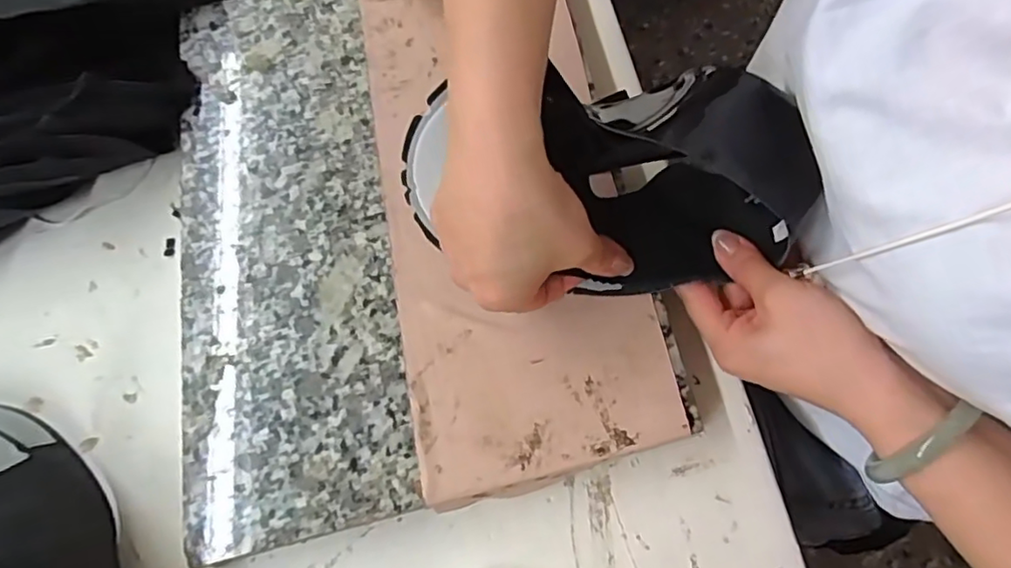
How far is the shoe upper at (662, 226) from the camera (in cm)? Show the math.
Opposite edges: (402, 183), (823, 183)
Physical span ≈ 23.4 cm
Span in the image = 823 − 402 = 421 px
Focal length ≈ 620 px
Distance from the camera = focal length × physical span ÷ span in the image = 620 × 23.4 ÷ 421 = 34.5 cm
